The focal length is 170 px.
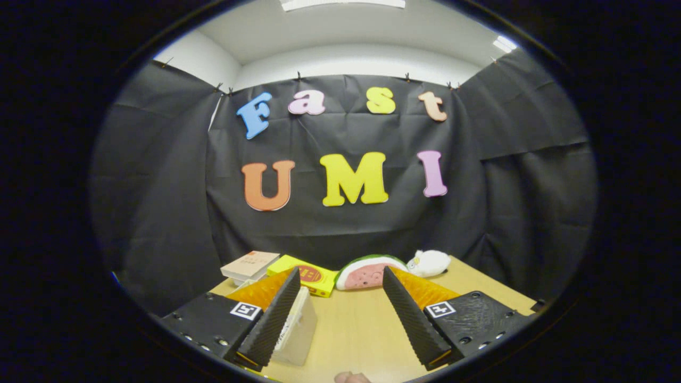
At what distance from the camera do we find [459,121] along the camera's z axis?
2.994 feet

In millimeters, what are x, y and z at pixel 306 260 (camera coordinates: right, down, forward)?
(-221, 427, 882)

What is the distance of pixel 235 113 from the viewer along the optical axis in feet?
3.007

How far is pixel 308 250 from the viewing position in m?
0.887

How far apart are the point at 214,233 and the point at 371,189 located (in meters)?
1.029

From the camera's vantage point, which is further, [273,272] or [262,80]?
[262,80]

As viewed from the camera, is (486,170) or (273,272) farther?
(486,170)

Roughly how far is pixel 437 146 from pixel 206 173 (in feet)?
4.971

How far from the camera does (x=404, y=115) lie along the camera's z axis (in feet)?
3.104

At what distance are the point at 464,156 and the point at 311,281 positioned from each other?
116.8 cm

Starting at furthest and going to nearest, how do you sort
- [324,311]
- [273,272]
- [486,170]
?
[486,170], [273,272], [324,311]

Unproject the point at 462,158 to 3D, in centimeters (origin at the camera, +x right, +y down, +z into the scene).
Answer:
(75.7, -26.7, 89.7)

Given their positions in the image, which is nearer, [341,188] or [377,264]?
[377,264]

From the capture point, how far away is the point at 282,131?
92.0cm

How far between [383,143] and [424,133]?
302 mm

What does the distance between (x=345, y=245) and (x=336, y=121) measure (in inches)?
32.17

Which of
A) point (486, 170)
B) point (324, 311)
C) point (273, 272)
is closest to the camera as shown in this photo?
point (324, 311)

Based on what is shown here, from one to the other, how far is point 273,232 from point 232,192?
38.8cm

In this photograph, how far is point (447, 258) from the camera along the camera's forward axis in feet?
1.941

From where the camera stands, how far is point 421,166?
0.924m

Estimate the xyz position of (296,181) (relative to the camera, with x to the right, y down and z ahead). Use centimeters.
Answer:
(-27.2, -8.3, 91.7)

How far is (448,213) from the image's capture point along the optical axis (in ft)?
2.975

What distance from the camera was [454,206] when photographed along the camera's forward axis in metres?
0.903
